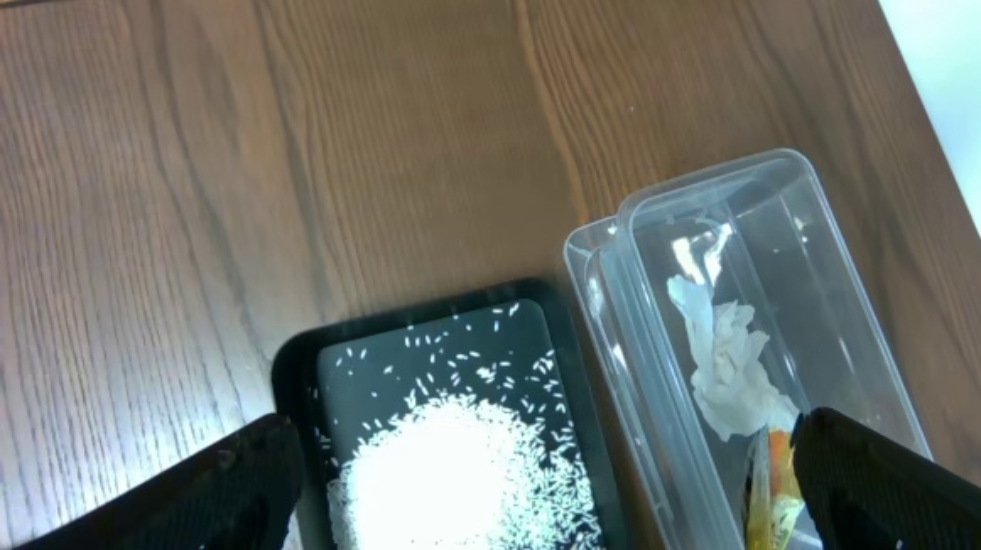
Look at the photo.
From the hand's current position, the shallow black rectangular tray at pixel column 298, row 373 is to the left.
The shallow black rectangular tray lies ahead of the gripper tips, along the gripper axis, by 21.3 cm.
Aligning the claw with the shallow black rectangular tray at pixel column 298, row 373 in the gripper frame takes 16.1 cm to the left and 15.9 cm down.
